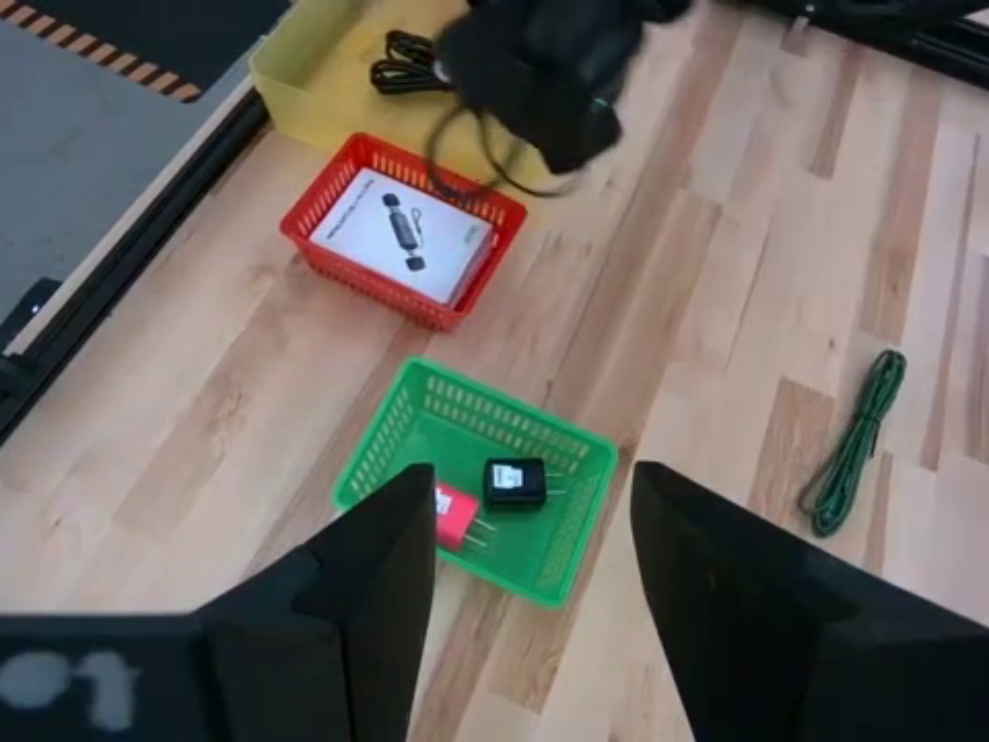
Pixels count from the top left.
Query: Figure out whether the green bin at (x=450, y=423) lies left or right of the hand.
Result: My answer: left.
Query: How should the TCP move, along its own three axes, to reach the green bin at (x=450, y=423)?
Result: Go 0.034 metres to the left, 0.141 metres down and 0.347 metres forward.
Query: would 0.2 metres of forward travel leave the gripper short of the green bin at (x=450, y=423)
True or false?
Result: true
